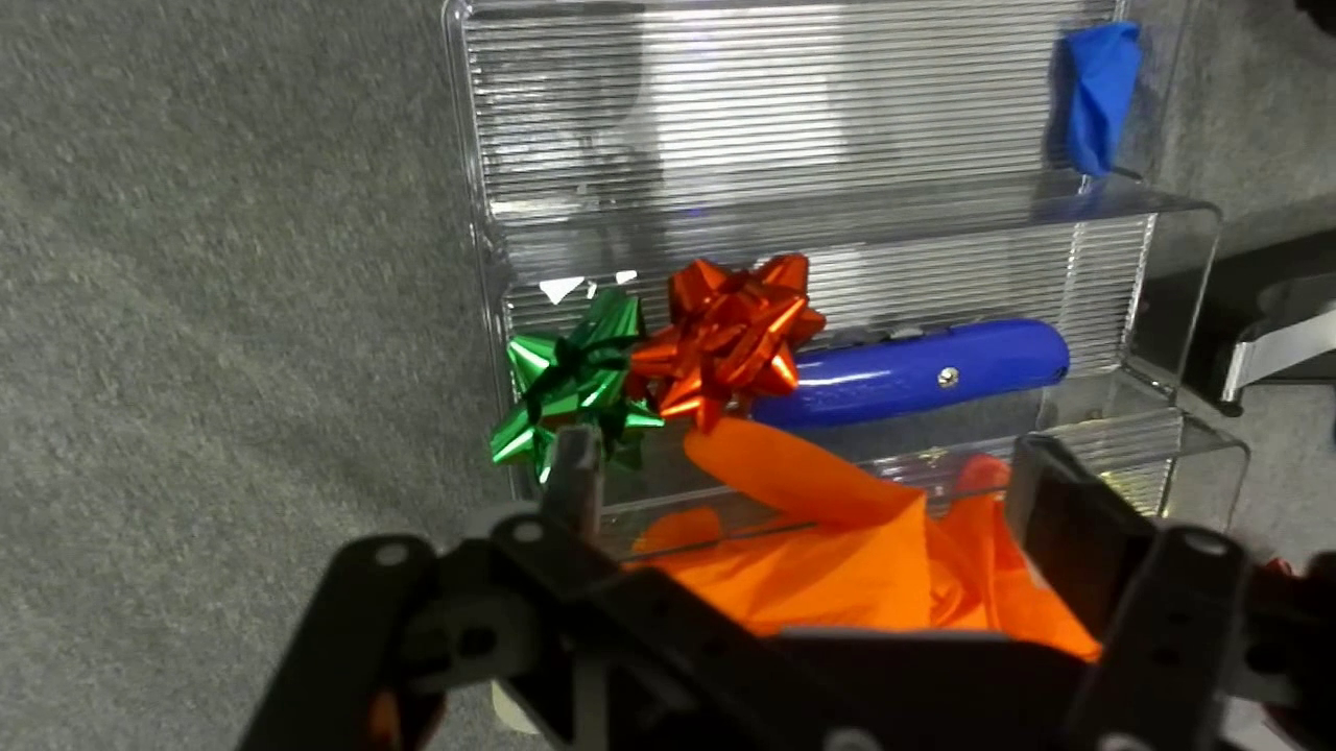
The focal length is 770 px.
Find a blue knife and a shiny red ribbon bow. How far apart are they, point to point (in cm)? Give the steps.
Blue knife: pixel (869, 382), depth ≈ 26.7 cm
Shiny red ribbon bow: pixel (716, 358), depth ≈ 22.7 cm
Difference across the image ≈ 5.7 cm
Depth difference = 26.7 - 22.7 = 4.0 cm
Distance = sqrt(difference across the image^2 + depth difference^2) = sqrt(5.7^2 + 4.0^2) = 7.0 cm
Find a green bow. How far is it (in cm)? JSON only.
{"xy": [568, 368], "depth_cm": 21.6}
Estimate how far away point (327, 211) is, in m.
0.254
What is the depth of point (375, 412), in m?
0.284
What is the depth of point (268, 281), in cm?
25.9
